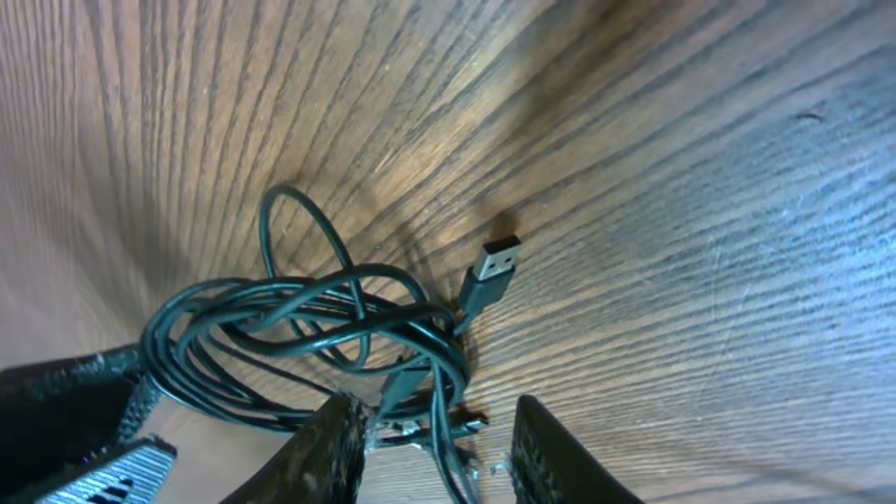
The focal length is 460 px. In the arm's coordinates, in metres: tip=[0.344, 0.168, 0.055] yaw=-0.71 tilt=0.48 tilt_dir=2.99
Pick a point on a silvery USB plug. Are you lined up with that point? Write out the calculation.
Silvery USB plug: pixel (497, 262)
Where the gripper would land: (528, 246)
Error right in the picture ~ -0.007 m
Error up in the picture ~ -0.004 m
Picture right, in the arm's axes = (cos(yaw), sin(yaw)) = (cos(-0.71), sin(-0.71)) = (0.758, -0.652)
Picture up, in the arm's axes = (-sin(yaw), cos(yaw)) = (0.652, 0.758)
Move = error right * picture right + error up * picture up = -0.007 * (0.758, -0.652) + (-0.004) * (0.652, 0.758) = (-0.008, 0.002) m
Target = tip + move = (0.344, 0.168) + (-0.008, 0.002) = (0.336, 0.170) m
Distance to move = sqrt((-0.008)**2 + 0.002**2) = 0.008 m
Lined up (within 0.02 m)? 0.008 < 0.02, so yes
